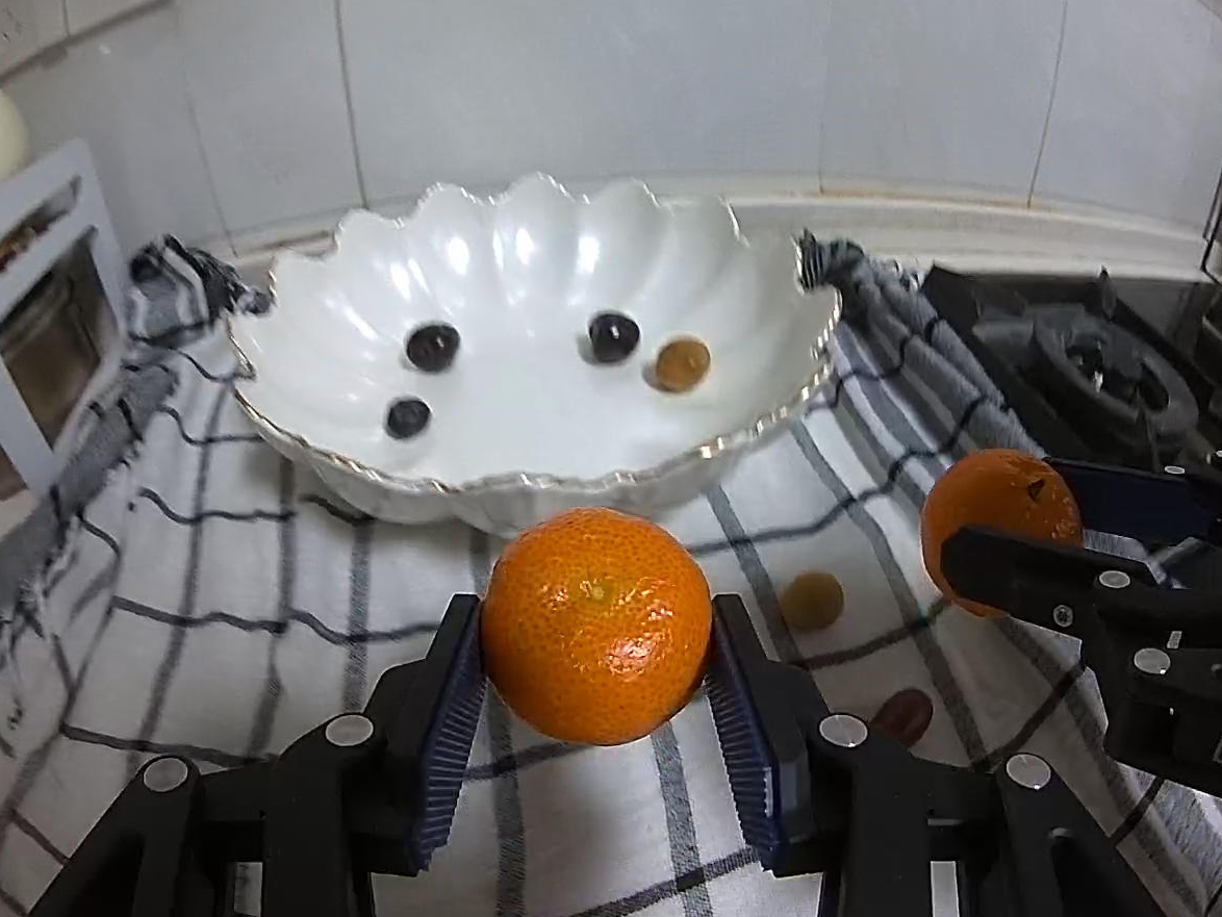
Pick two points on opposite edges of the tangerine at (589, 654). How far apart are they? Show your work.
Real span ~ 4.2 cm
Edges: (572, 740), (618, 512)
Apparent span = sqrt((618 - 572)**2 + (740 - 512)**2) = 233 px
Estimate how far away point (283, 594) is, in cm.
23.7
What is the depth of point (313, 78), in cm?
33.3
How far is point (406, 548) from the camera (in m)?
0.257
